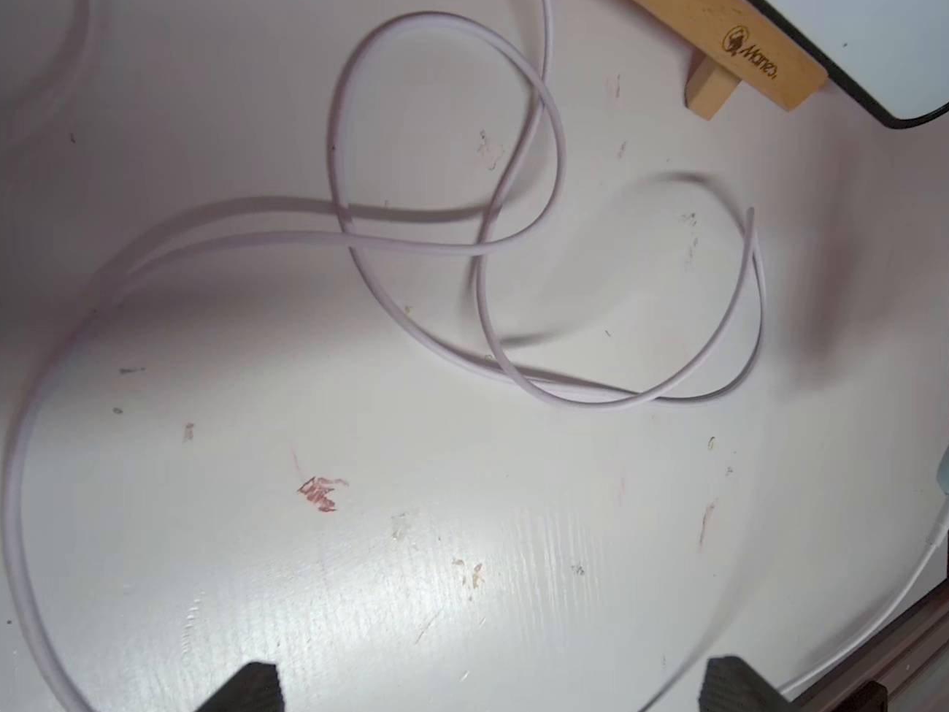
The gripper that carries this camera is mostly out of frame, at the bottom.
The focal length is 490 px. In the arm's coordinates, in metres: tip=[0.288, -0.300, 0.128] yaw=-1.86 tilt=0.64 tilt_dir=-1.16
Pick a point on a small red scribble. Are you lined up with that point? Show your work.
Small red scribble: at (320, 495)
Where the gripper would land if it went straight down: (349, 519)
Offset right in the image ≈ -0.011 m
Offset up in the image ≈ 0.011 m
Image right, in the arm's axes = (cos(yaw), sin(yaw)) = (cos(-1.86), sin(-1.86)) = (-0.285, -0.958)
Image up, in the arm's axes = (-sin(yaw), cos(yaw)) = (0.958, -0.285)
Move = offset right * image right + offset up * image up = -0.011 * (-0.285, -0.958) + 0.011 * (0.958, -0.285) = (0.014, 0.007) m
New position = tip + move = (0.288, -0.300) + (0.014, 0.007) = (0.302, -0.293) m
Length of the move = sqrt(0.014^2 + 0.007^2) = 0.016 m
Lined up (within 0.02 m)? 0.016 < 0.02, so yes
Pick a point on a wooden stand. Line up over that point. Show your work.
Wooden stand: at (751, 52)
Where the gripper would land if it went straight down: (349, 519)
Offset right in the image ≈ 0.164 m
Offset up in the image ≈ 0.184 m
Image right, in the arm's axes = (cos(yaw), sin(yaw)) = (cos(-1.86), sin(-1.86)) = (-0.285, -0.958)
Image up, in the arm's axes = (-sin(yaw), cos(yaw)) = (0.958, -0.285)
Move = offset right * image right + offset up * image up = 0.164 * (-0.285, -0.958) + 0.184 * (0.958, -0.285) = (0.130, -0.210) m
New position = tip + move = (0.288, -0.300) + (0.130, -0.210) = (0.418, -0.510) m
Length of the move = sqrt(0.130^2 + (-0.210)^2) = 0.247 m
Already lined up (within 0.02 m)? 0.247 >= 0.02, so no
